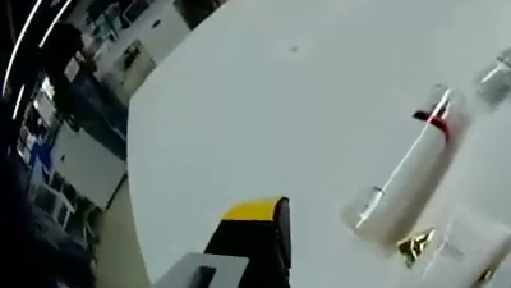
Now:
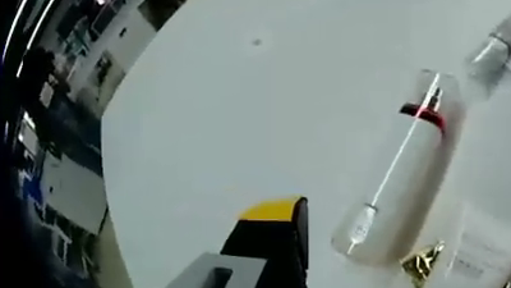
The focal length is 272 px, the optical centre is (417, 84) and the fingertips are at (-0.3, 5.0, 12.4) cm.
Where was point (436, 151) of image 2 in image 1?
[439, 154]
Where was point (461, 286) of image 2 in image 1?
[445, 266]
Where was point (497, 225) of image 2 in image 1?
[484, 219]
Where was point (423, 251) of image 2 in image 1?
[418, 236]
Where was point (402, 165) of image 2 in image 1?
[411, 160]
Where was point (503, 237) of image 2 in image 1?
[488, 229]
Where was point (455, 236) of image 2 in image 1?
[446, 225]
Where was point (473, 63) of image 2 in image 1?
[481, 82]
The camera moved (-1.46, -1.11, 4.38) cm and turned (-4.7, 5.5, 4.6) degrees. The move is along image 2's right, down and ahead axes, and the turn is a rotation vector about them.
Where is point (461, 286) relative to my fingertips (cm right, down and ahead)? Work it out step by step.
Same point in image 1: (445, 266)
Lens distortion: too large to triangulate
Depth by eye ≈ 14.1 cm
Right of the camera ≈ 2.9 cm
Down from the camera ≈ 13.3 cm
From the fingertips = (right, down, depth) - fingertips = (2.9, 13.3, 14.1) - (-0.3, 5.0, 12.4) = (3.2, 8.3, 1.7) cm
Between the fingers? no
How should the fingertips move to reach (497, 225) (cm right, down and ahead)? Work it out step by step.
Same point in image 1: (484, 219)
Lens distortion: too large to triangulate
Depth by eye ≈ 17.7 cm
Right of the camera ≈ 6.0 cm
Down from the camera ≈ 10.6 cm
From the fingertips = (right, down, depth) - fingertips = (6.0, 10.6, 17.7) - (-0.3, 5.0, 12.4) = (6.3, 5.6, 5.3) cm
Between the fingers? no
